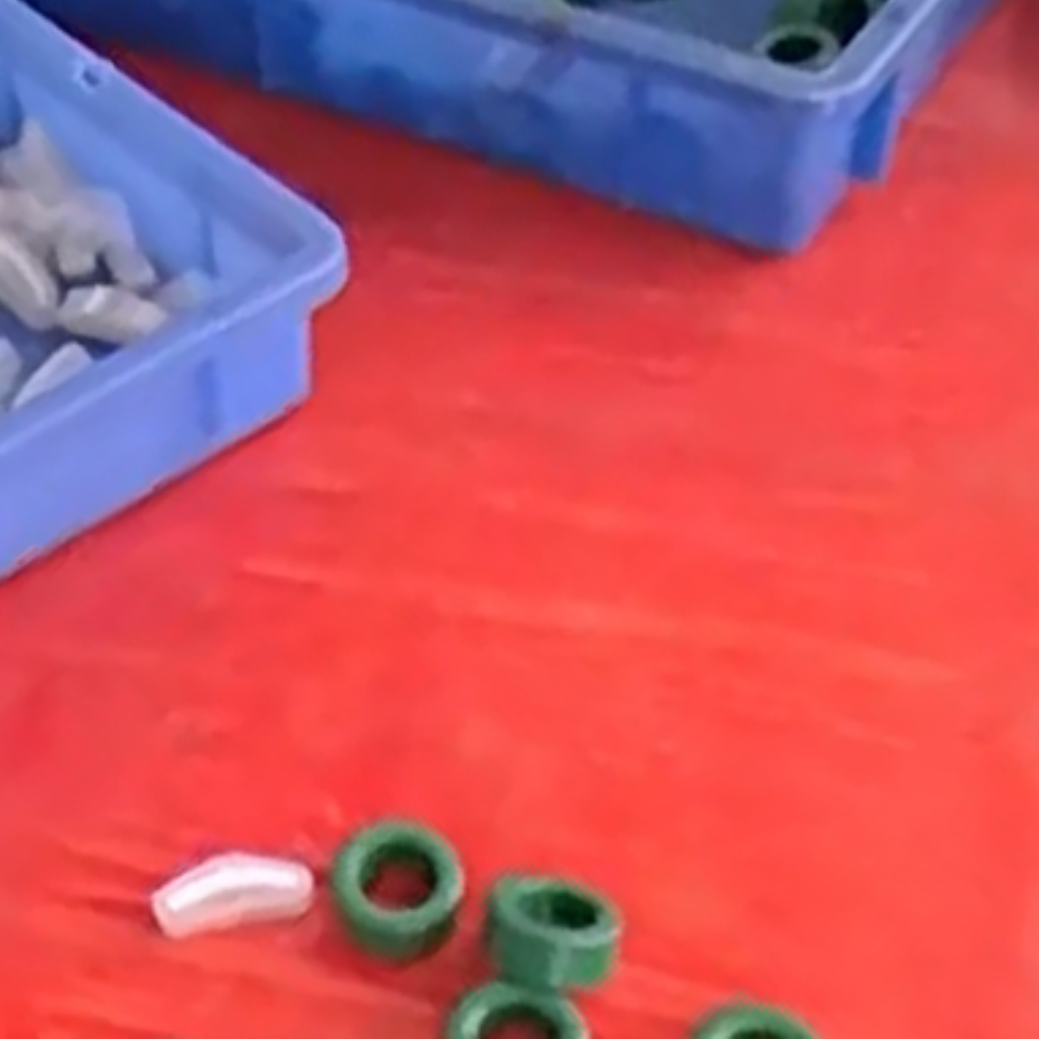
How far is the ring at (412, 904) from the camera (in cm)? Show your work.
Endpoints: (395, 818), (395, 962)
True span ≈ 3.4 cm
Span in the image = 962 - 818 = 144 px
Focal length ≈ 2050 px
Distance = focal length × true span / span in the image = 2050 × 3.4 / 144 = 48.4 cm
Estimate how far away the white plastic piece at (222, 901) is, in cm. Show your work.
Endpoints: (148, 906), (316, 877)
True span ≈ 4.1 cm
Span in the image = √((316 - 148)² + (906 - 877)²) = 170 px
Distance = focal length × true span / span in the image = 2050 × 4.1 / 170 = 49.4 cm
